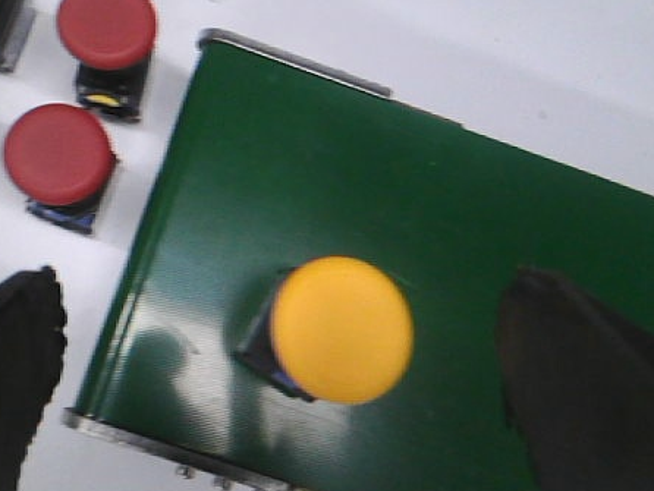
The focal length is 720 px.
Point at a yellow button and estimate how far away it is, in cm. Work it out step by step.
Location: (339, 317)
Endpoints: (341, 257), (341, 402)
Size in pixels = 402 - 257 = 145 px
Actual size ≈ 3.8 cm
Distance from the camera = focal length * actual size / size in pixels = 720 * 3.8 / 145 = 18.9 cm
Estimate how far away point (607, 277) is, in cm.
28.7
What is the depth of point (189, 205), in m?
0.266
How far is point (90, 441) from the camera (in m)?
0.304
